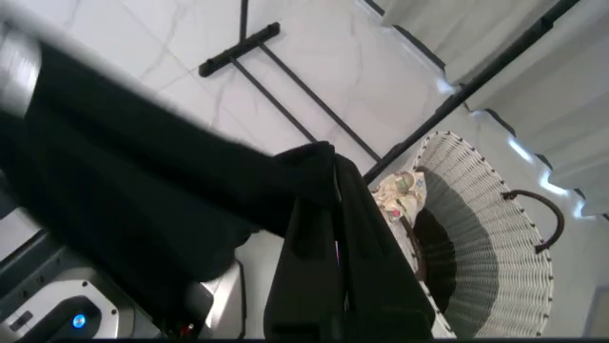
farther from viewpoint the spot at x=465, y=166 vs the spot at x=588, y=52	the spot at x=588, y=52
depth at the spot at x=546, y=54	105.9 centimetres
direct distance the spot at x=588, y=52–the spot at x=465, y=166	70.5 centimetres
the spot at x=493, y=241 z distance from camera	80.4 centimetres
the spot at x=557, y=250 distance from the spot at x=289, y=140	118.4 centimetres
